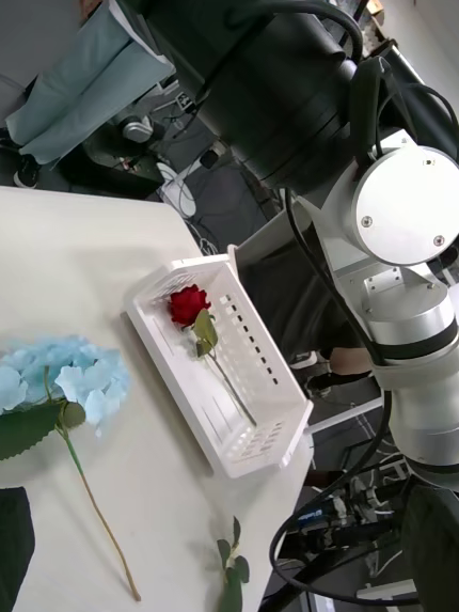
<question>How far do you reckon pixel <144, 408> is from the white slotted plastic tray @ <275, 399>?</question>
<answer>0.350 m</answer>
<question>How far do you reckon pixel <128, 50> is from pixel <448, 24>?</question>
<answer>4.178 m</answer>
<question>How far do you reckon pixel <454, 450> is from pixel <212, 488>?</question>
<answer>0.431 m</answer>
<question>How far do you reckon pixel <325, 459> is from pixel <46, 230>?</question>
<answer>2.680 m</answer>
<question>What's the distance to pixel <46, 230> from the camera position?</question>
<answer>0.632 m</answer>
